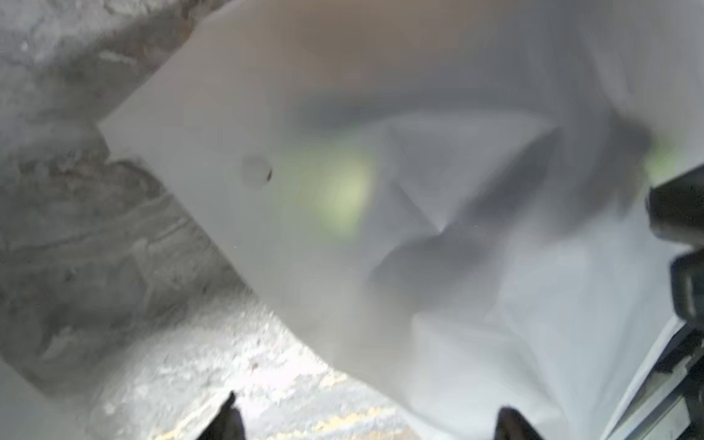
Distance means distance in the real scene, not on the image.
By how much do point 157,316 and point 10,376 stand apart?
44mm

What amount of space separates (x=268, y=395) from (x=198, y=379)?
28mm

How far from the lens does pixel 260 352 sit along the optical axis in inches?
6.54

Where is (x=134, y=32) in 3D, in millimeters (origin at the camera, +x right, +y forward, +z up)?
(-74, 143, 61)

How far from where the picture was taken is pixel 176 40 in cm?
14.8

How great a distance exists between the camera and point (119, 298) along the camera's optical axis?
14.7cm

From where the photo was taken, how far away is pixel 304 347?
173 millimetres

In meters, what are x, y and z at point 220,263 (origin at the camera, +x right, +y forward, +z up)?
(-0.049, 0.159, -0.015)

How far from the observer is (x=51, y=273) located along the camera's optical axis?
140mm

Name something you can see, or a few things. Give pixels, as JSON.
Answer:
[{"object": "eggplant", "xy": [505, 197]}]

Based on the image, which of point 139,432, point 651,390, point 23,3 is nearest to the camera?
point 23,3

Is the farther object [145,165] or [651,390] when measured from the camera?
[651,390]

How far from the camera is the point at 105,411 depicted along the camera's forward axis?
148 mm

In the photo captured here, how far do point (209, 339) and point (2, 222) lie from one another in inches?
2.89

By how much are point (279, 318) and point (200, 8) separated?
0.113 m

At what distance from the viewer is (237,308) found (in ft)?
0.530

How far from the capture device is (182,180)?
15.3 centimetres

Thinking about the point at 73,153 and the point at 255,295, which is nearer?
the point at 73,153
